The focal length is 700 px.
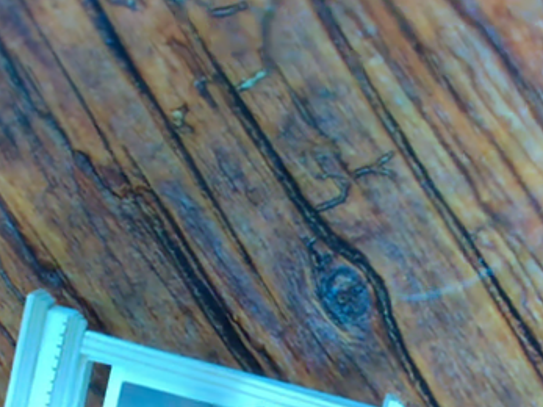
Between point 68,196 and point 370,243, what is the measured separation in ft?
0.40

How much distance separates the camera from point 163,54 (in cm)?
27.8

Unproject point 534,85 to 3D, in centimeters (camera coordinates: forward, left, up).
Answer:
(27.6, -9.8, 4.4)

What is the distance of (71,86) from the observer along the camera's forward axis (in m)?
0.28

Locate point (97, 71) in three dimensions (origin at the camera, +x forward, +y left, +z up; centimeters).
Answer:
(27.9, 6.9, 5.2)

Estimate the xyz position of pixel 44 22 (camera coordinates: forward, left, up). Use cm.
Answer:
(27.9, 9.0, 7.2)

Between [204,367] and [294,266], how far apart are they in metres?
0.05

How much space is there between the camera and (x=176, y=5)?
27.7cm

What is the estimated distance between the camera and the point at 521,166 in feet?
0.91

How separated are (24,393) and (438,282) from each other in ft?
0.55

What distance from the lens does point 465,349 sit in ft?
0.92

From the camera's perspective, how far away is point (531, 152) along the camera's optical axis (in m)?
0.28

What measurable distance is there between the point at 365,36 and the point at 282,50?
3.2 centimetres

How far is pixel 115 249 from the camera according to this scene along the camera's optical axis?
282 mm

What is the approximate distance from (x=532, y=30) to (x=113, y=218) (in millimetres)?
175

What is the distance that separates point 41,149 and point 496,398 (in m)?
0.20

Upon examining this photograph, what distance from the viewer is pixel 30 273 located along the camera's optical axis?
28.3cm

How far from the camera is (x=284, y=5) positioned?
0.906 feet
